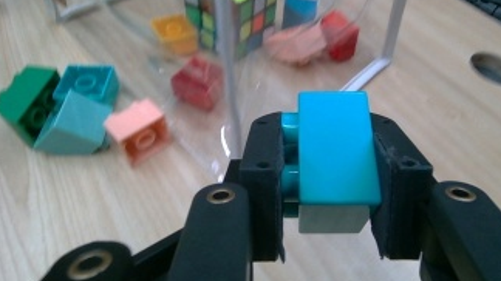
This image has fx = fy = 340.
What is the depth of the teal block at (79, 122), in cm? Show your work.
Physical span ≈ 3.7 cm
Endpoints: (67, 153), (89, 98)
Span in the image = √((89 - 67)² + (153 - 98)²) = 59 px
Depth = focal length × physical span / span in the image = 340 × 3.7 / 59 = 21.3 cm
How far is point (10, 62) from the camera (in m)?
0.267
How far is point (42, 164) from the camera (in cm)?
21.5
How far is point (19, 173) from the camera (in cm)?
20.9
